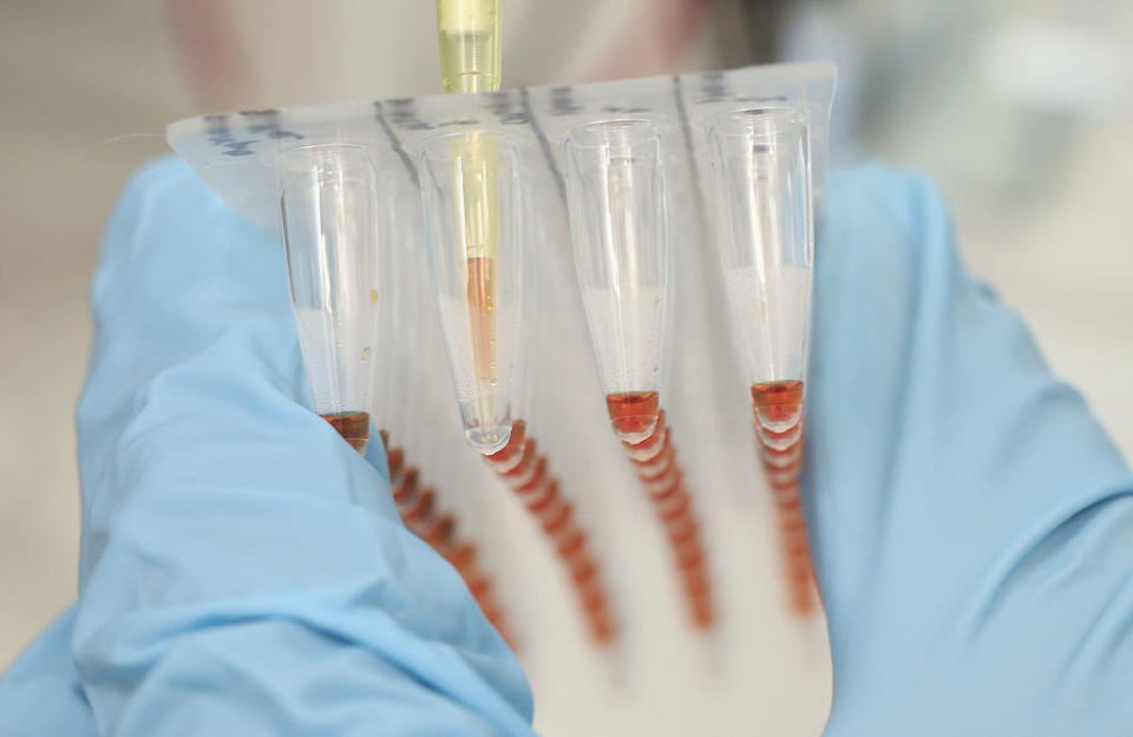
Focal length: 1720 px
Range to the conical plastic tube @ (333, 276)? A rough figure will do. 5 inches.
